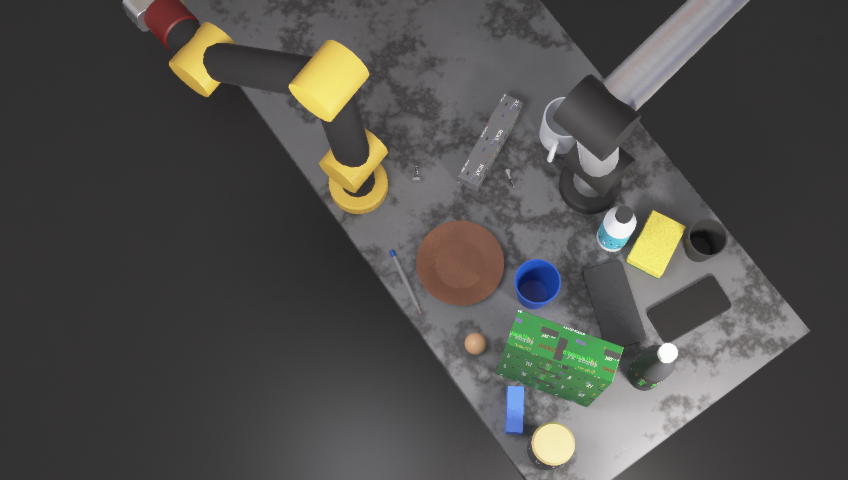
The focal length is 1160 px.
### Please determine how far apart the surface at 431,172 and the box at 490,142 are. Answer in feet. Number only.
0.4

### distance the block at 514,410 and the phone at 689,309
Answer in feet. Number only.
1.3

### How far would I have to move to get from the can at 550,446 to the surface at 654,245 in a straight line (feet)? Number only.
1.4

